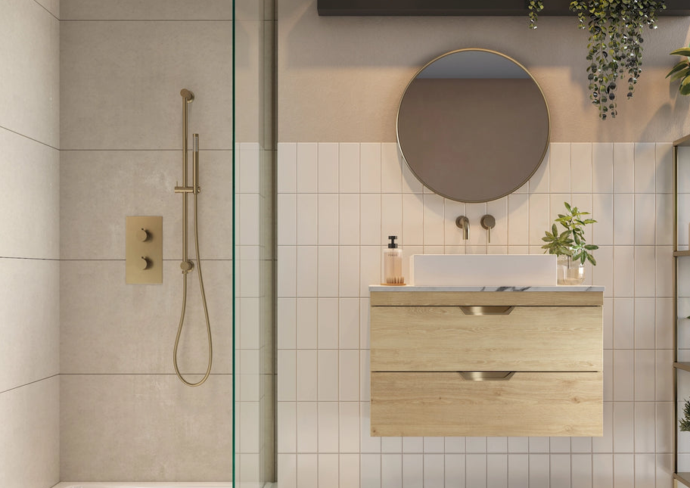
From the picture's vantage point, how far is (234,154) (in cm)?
242

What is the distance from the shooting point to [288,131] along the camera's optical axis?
11.0ft

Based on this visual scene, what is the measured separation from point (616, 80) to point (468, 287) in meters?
1.18

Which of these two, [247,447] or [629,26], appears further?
[629,26]

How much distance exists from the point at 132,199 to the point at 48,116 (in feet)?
1.52

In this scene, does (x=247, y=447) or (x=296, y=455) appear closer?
(x=247, y=447)

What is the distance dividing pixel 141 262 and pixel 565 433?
5.80 feet

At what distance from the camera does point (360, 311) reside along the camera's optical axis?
335 centimetres

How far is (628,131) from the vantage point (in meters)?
3.30

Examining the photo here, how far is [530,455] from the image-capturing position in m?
3.31

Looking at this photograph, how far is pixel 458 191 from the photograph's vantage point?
330cm

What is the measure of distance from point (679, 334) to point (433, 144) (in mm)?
1330

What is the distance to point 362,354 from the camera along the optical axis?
335 cm

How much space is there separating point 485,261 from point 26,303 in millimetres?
1769

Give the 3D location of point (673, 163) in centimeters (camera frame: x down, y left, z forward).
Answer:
(-35, -141, 328)

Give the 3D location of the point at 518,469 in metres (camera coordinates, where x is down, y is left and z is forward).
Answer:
(0.96, -0.74, 3.32)

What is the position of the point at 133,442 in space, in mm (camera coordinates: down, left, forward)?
(804, 854, 3208)

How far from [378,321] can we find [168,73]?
4.25ft

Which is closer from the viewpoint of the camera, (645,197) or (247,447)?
(247,447)

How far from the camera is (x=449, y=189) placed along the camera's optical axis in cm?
330

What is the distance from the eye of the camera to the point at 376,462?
11.0ft
